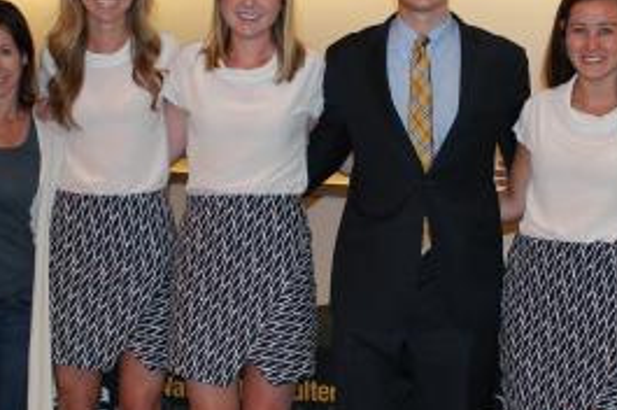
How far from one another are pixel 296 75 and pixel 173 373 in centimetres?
78

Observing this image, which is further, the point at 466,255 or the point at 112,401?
the point at 112,401

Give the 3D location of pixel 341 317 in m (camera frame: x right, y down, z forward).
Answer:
(0.08, 0.26, 3.17)

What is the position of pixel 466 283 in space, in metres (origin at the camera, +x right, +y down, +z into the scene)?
(0.36, 0.18, 3.09)

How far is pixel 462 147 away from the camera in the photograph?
3080mm

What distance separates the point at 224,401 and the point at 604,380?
886mm

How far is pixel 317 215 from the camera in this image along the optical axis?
552 centimetres

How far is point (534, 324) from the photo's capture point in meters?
3.04

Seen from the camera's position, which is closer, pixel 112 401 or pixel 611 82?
pixel 611 82

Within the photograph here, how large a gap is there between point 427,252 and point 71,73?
95 centimetres

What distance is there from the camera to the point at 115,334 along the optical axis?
129 inches

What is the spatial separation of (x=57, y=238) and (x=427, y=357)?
36.8 inches

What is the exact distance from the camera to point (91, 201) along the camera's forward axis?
10.7 ft

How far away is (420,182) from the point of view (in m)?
3.07

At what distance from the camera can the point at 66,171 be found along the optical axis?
3.32 m

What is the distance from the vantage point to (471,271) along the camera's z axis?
122 inches

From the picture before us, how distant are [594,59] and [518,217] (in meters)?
0.47

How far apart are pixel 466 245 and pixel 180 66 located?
798 mm

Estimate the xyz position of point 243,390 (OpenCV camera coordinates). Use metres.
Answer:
(-0.16, 0.44, 3.29)

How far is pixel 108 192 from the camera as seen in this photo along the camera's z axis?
3.27m
